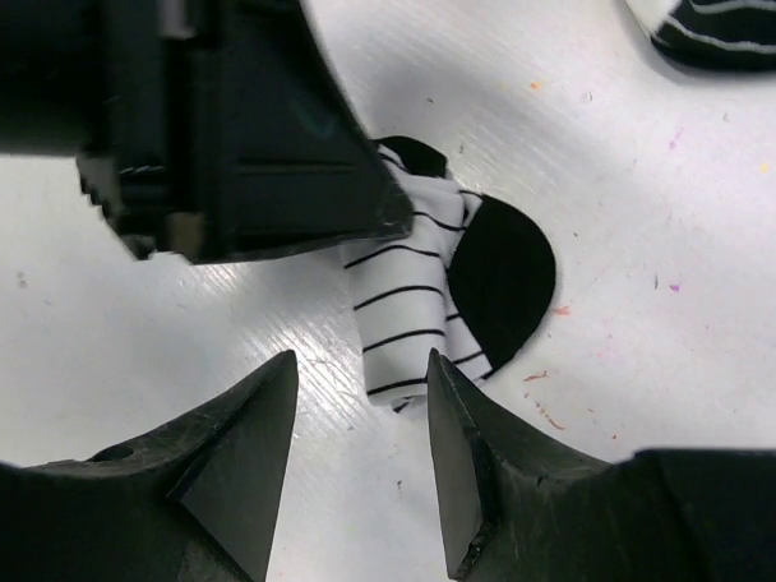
Q1. In 3D, how far are the fingertips from the sock at <720, 35>?
A1. 173 millimetres

